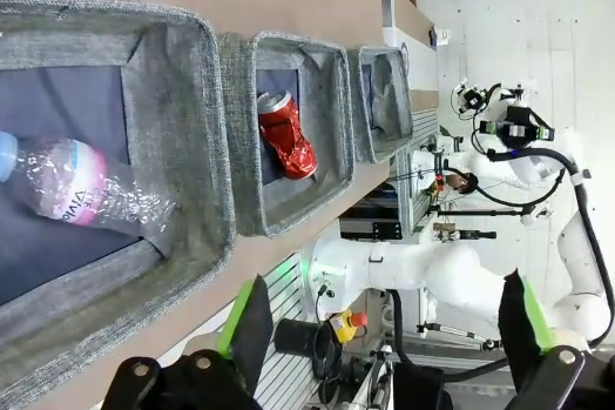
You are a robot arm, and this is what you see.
For the crushed red can, the width is 4.7 cm.
As for the bottle located at <61, 177> and the crushed red can, the farther away is the crushed red can.
The object referred to as the crushed red can is roughly 12.9 cm long.
